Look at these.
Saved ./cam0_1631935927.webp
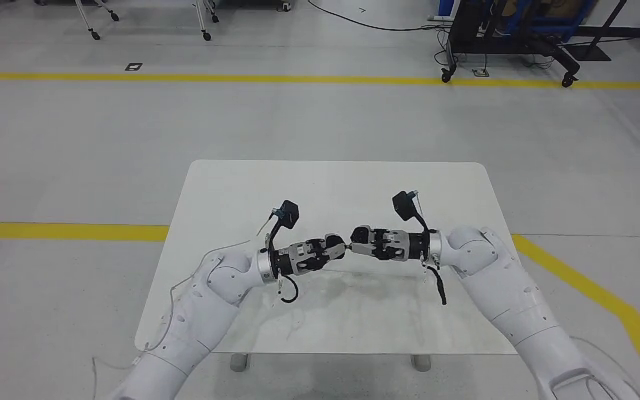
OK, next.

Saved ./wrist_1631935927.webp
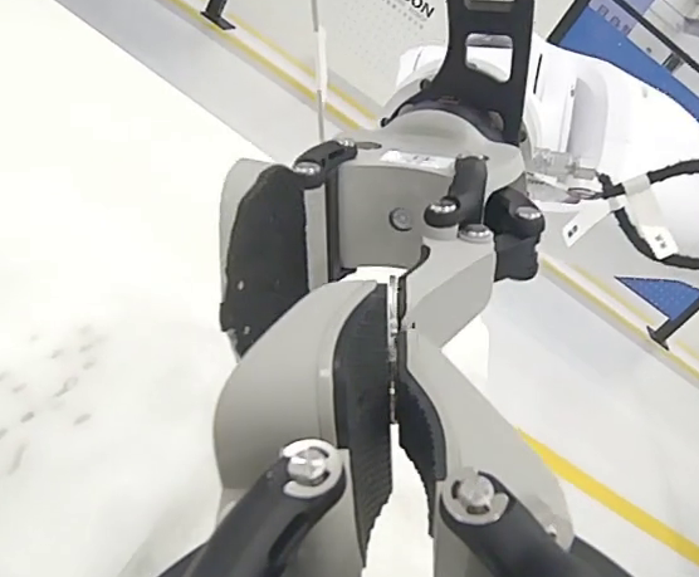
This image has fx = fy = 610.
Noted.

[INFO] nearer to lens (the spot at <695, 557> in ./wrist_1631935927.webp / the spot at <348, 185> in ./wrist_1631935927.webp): The spot at <348, 185> in ./wrist_1631935927.webp.
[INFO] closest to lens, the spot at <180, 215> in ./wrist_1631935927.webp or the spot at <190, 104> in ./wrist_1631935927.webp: The spot at <180, 215> in ./wrist_1631935927.webp.
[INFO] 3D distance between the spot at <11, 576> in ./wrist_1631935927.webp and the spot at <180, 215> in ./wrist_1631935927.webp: 11.7 inches.
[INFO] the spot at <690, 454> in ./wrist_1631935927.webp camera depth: 103.7 inches.
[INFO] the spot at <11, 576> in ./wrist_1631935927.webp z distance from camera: 9.0 inches.
